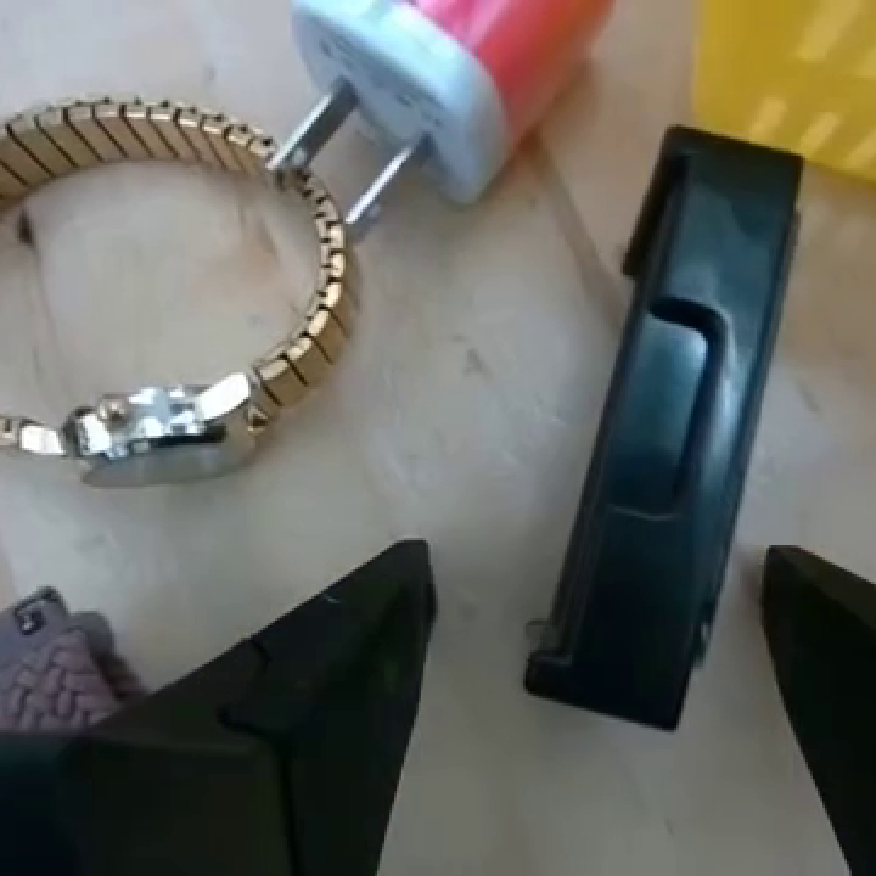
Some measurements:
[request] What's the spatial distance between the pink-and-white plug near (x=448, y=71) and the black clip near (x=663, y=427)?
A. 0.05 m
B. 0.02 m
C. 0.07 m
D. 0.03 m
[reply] A.
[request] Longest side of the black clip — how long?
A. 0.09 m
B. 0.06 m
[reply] B.
